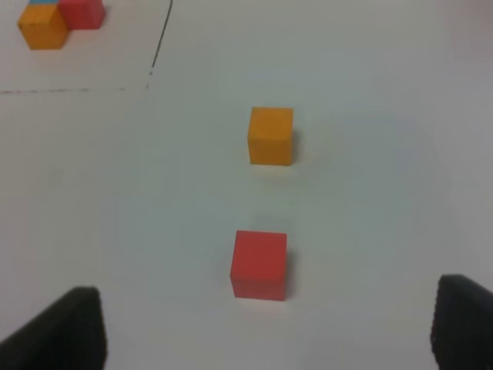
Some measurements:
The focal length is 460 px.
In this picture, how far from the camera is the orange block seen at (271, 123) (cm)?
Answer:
43.9
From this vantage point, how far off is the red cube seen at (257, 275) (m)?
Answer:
0.347
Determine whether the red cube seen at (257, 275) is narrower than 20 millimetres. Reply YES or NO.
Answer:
NO
